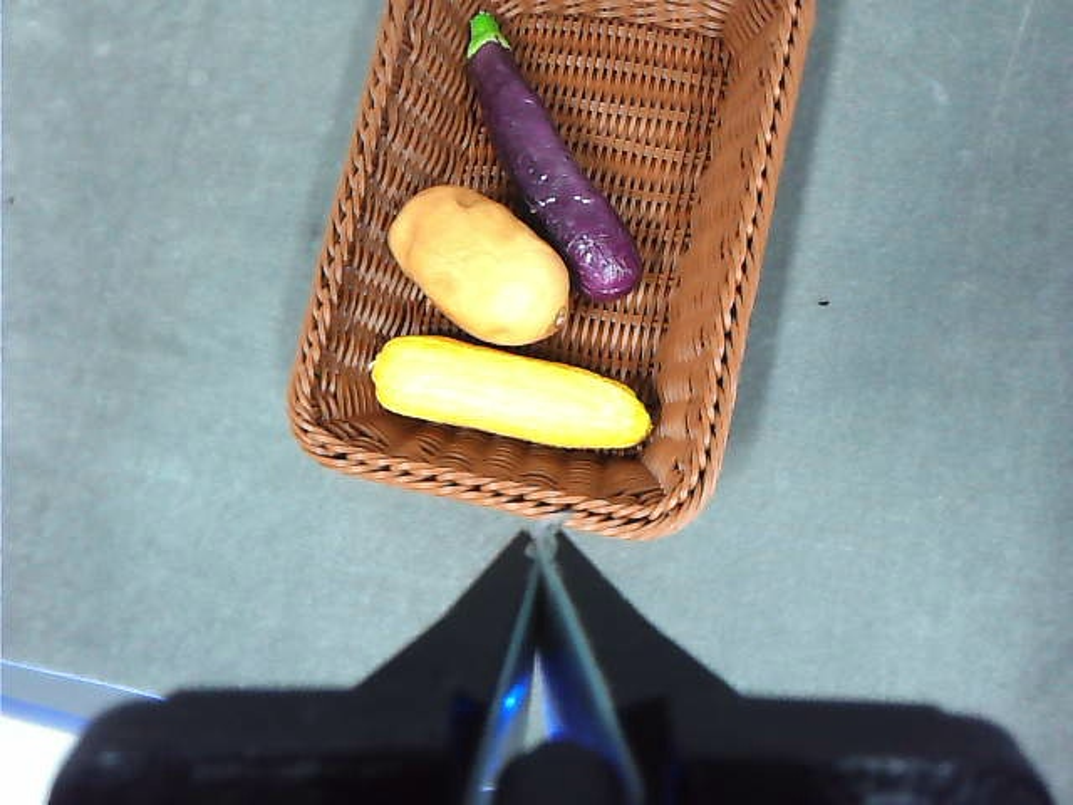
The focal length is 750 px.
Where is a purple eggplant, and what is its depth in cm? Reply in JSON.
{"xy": [552, 166], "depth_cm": 34.8}
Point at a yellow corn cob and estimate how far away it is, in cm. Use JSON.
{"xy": [510, 393], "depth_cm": 33.9}
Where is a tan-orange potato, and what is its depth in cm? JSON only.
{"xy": [480, 262], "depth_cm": 32.5}
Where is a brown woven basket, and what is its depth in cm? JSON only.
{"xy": [748, 252], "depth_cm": 32.5}
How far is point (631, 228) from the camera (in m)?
0.387
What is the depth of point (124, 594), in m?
0.400
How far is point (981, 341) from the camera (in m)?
0.369
